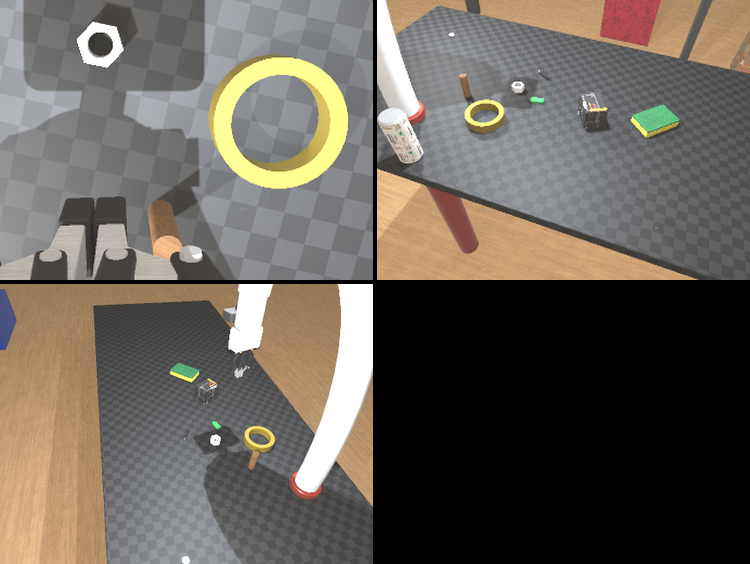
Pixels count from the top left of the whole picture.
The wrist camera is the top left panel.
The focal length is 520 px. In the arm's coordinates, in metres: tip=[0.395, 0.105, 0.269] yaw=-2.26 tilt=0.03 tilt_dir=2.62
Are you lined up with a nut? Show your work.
Nut: pixel (89, 54)
Going straight down, the gripper lands at: (112, 85)
Error right in the image ≈ -0.017 m
Error up in the image ≈ 0.027 m
Image right, in the arm's axes = (cos(yaw), sin(yaw)) = (cos(-2.26), sin(-2.26)) = (-0.636, -0.772)
Image up, in the arm's axes = (-sin(yaw), cos(yaw)) = (0.772, -0.636)
Move = error right × image right + error up × image up = -0.017 × (-0.636, -0.772) + 0.027 × (0.772, -0.636) = (0.032, -0.004) m
Goal = tip + move = (0.395, 0.105) + (0.032, -0.004) = (0.427, 0.101) m
Distance to move = √(0.032² + (-0.004)²) = 0.032 m
Lined up (within 0.02 m)? 0.032 ≥ 0.02, so no
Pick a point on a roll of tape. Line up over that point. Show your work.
Roll of tape: pixel (320, 142)
Going straight down, the gripper lands at: (112, 85)
Error right in the image ≈ 0.162 m
Error up in the image ≈ -0.048 m
Image right, in the arm's axes = (cos(yaw), sin(yaw)) = (cos(-2.26), sin(-2.26)) = (-0.636, -0.772)
Image up, in the arm's axes = (-sin(yaw), cos(yaw)) = (0.772, -0.636)
Move = error right × image right + error up × image up = 0.162 × (-0.636, -0.772) + (-0.048) × (0.772, -0.636) = (-0.140, -0.095) m
Goal = tip + move = (0.395, 0.105) + (-0.140, -0.095) = (0.255, 0.010) m
Distance to move = √((-0.140)² + (-0.095)²) = 0.169 m
Lined up to begin with (within 0.02 m)? 0.169 ≥ 0.02, so no
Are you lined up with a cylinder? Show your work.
Cylinder: pixel (163, 229)
Going straight down, the gripper lands at: (112, 85)
Error right in the image ≈ 0.033 m
Error up in the image ≈ -0.097 m
Image right, in the arm's axes = (cos(yaw), sin(yaw)) = (cos(-2.26), sin(-2.26)) = (-0.636, -0.772)
Image up, in the arm's axes = (-sin(yaw), cos(yaw)) = (0.772, -0.636)
Move = error right × image right + error up × image up = 0.033 × (-0.636, -0.772) + (-0.097) × (0.772, -0.636) = (-0.096, 0.036) m
Goal = tip + move = (0.395, 0.105) + (-0.096, 0.036) = (0.299, 0.141) m
Distance to move = √((-0.096)² + 0.036²) = 0.103 m
Lined up (within 0.02 m)? 0.103 ≥ 0.02, so no
